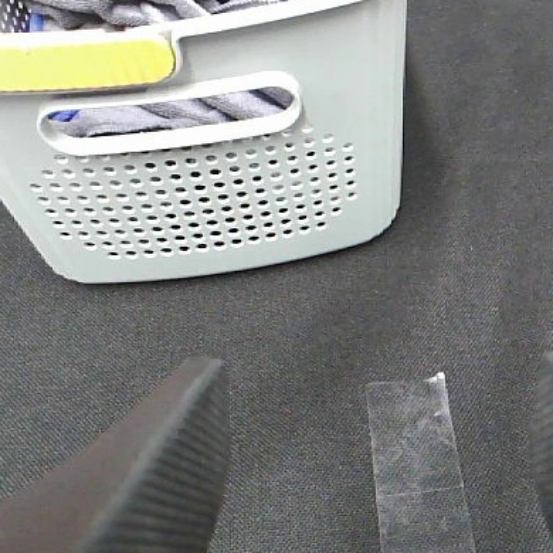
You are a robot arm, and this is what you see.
> Tell me whether the basket near (292, 183) sits left of the fingers. Format: JSON
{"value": true}
> Would moving the gripper 600 mm in its pointing direction leave it still before the basket near (292, 183)? Format: JSON
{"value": false}
